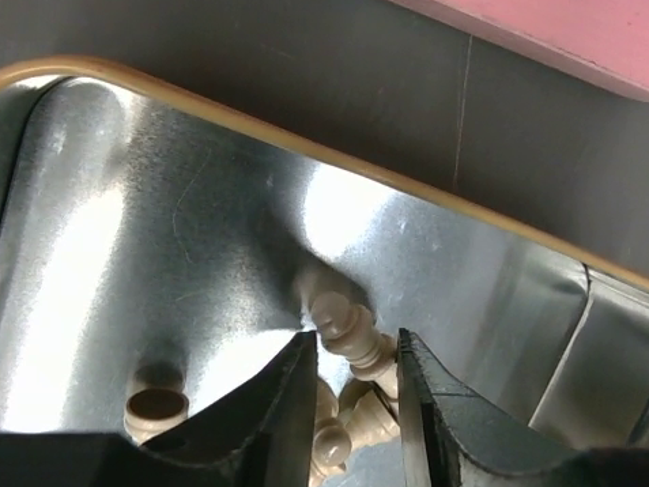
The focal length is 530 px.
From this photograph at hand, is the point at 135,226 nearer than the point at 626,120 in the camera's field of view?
Yes

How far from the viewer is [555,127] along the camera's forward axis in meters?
0.169

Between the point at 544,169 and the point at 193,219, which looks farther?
the point at 544,169

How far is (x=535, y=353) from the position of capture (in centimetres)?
18.6

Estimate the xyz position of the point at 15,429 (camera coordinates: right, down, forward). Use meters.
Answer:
(-0.084, 0.051, 0.146)

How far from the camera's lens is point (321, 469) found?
0.509 feet

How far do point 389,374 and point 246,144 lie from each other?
0.076 m

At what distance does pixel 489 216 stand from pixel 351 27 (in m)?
0.070

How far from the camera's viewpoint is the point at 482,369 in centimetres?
18.2

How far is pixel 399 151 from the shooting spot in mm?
158

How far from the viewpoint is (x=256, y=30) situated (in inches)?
5.49

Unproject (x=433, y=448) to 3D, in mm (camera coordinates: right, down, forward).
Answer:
(15, 29, 72)

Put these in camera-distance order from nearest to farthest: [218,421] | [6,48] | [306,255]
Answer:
[218,421]
[6,48]
[306,255]

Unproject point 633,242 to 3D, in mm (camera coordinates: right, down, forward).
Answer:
(114, 0, 190)

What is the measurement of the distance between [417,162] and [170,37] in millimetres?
75

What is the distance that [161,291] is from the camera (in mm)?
146

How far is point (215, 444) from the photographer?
0.072 m

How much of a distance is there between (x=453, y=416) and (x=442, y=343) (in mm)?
95

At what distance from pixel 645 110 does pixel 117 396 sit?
19.1 centimetres

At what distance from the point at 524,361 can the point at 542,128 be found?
0.081 meters

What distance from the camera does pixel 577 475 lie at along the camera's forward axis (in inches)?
1.24

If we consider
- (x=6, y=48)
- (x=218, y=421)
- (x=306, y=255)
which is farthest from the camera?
(x=306, y=255)

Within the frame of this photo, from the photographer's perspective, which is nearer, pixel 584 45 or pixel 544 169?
pixel 584 45
